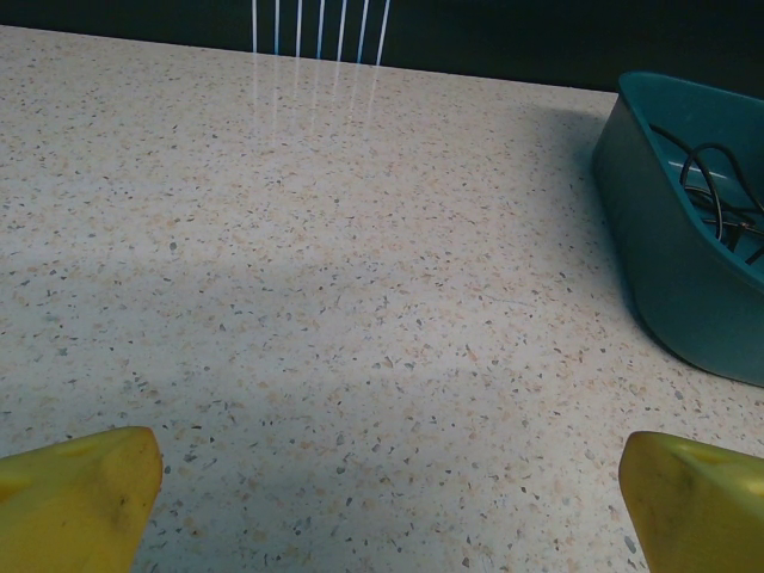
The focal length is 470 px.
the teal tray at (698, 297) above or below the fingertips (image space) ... Above.
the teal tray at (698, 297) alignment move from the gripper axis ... Right 14.1 centimeters, then down 2.7 centimeters.
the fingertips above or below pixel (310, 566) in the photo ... Above.
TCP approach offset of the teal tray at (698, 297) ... 11.9 centimeters.
